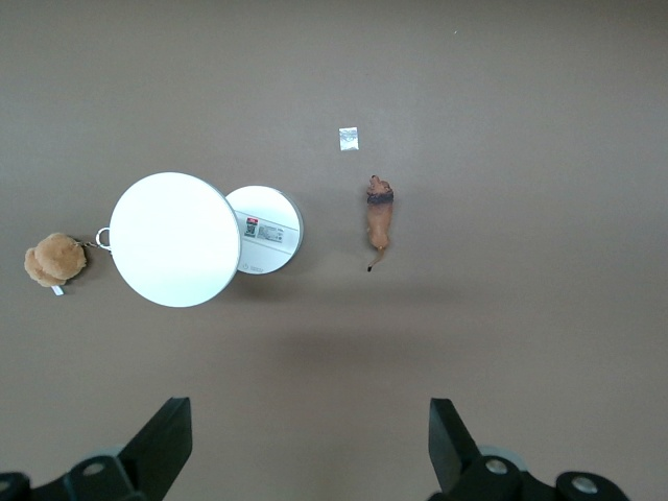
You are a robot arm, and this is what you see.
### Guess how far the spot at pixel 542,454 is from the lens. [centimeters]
approximately 59 centimetres

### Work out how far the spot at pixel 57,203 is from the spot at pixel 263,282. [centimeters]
approximately 32 centimetres

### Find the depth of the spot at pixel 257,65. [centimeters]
approximately 54 centimetres

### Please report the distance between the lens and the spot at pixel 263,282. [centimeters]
approximately 58 centimetres

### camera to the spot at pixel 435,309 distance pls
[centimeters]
approximately 57 centimetres

